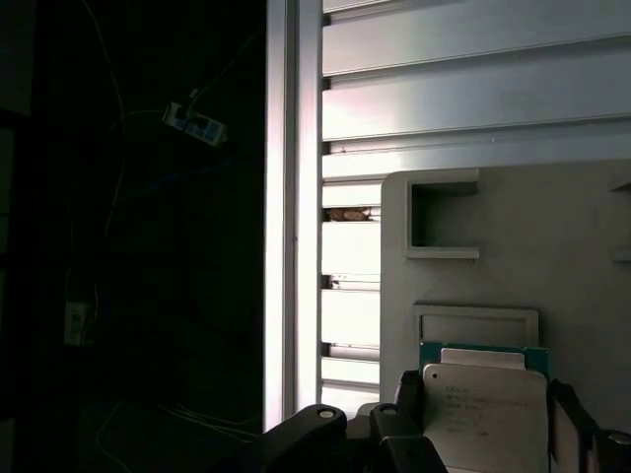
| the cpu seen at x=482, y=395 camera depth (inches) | 6.1 |
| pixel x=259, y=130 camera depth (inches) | 42.6 |
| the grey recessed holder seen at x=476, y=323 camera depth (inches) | 6.8 |
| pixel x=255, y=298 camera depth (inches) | 42.4 |
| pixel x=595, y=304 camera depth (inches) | 6.2 |
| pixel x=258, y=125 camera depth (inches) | 42.6 |
